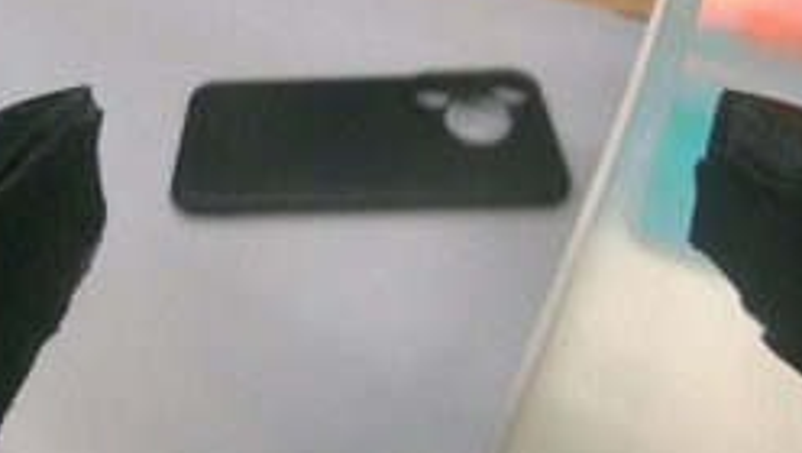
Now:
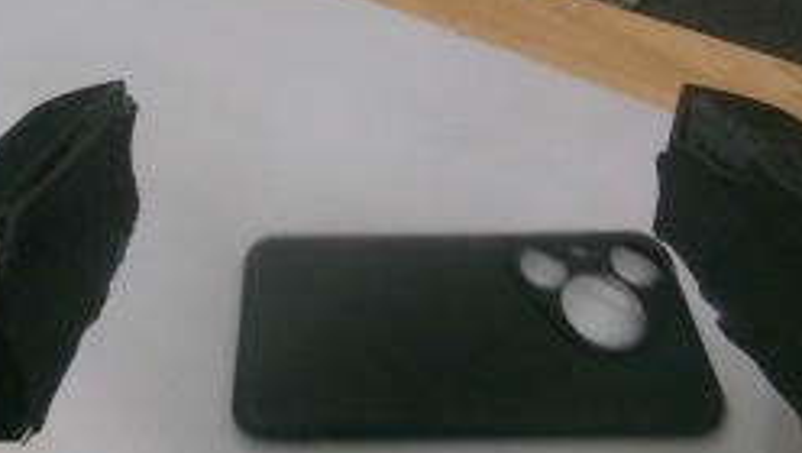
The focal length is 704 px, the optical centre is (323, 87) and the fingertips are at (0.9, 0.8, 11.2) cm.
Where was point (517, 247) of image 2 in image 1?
[414, 84]
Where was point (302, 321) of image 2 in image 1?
[232, 136]
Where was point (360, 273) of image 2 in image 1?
[283, 105]
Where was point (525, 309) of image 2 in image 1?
[415, 124]
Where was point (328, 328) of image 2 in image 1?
[253, 140]
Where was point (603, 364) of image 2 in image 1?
[473, 156]
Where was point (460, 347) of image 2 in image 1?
[360, 150]
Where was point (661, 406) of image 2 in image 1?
[519, 183]
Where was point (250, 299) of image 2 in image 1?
[191, 124]
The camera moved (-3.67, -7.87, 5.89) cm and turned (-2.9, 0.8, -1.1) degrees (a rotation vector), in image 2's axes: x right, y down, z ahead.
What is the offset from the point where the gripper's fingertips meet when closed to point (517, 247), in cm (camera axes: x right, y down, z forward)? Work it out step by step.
Match in image 1: (414, 84)
Lens distortion: small
Without the rotation = (414, 84) rotated by (2.9, -0.8, 1.1) degrees = (405, 50)
Disparity in y = 50 - 247 = -197 px
Pixels from centre = 50 - 87 = -37 px
Depth = (focal length * move down - pixels from centre * move ahead) / disparity = (704 * (-7.87) - (-37) * 5.89) / (-197) = (-5540.48 - (-217.93)) / (-197) = -5322.55 / (-197) = 27.0 cm
Right of the camera = (x - centre x) * depth / focal length = (517 - 323) * 27.0 / 704 = 7.4 cm
Down from the camera = (y - centre y) * depth / focal length = (247 - 87) * 27.0 / 704 = 6.1 cm
From the fingertips = (right, down, depth) - fingertips = (7.4, 6.1, 27.0) - (0.9, 0.8, 11.2) = (6.5, 5.3, 15.8) cm
Between the fingers? no
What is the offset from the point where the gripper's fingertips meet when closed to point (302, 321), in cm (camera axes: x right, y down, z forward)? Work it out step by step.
Match in image 1: (232, 136)
Lens distortion: small
Without the rotation = (232, 136) rotated by (2.9, -0.8, 1.1) degrees = (222, 99)
Disparity in y = 99 - 321 = -222 px
Pixels from centre = 99 - 87 = 12 px
Depth = (focal length * move down - pixels from centre * move ahead) / disparity = (704 * (-7.87) - 12 * 5.89) / (-222) = (-5540.48 - 70.68) / (-222) = -5611.16 / (-222) = 25.3 cm
Right of the camera = (x - centre x) * depth / focal length = (302 - 323) * 25.3 / 704 = -0.8 cm
Down from the camera = (y - centre y) * depth / focal length = (321 - 87) * 25.3 / 704 = 8.4 cm
From the fingertips = (right, down, depth) - fingertips = (-0.8, 8.4, 25.3) - (0.9, 0.8, 11.2) = (-1.7, 7.6, 14.1) cm
Between the fingers? no
